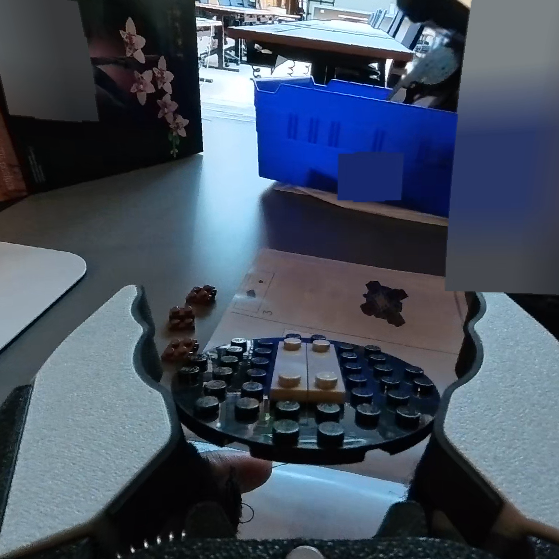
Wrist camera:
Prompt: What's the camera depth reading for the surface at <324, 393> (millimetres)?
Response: 106 mm

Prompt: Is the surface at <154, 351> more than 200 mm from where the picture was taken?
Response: no

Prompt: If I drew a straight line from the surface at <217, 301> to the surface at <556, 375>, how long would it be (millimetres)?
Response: 227 mm

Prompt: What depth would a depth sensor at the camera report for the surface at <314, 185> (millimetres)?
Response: 443 mm

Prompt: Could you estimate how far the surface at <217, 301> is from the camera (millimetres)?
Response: 281 mm

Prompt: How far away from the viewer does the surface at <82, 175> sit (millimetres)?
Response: 445 mm

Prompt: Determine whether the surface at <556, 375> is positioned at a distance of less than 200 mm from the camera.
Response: yes

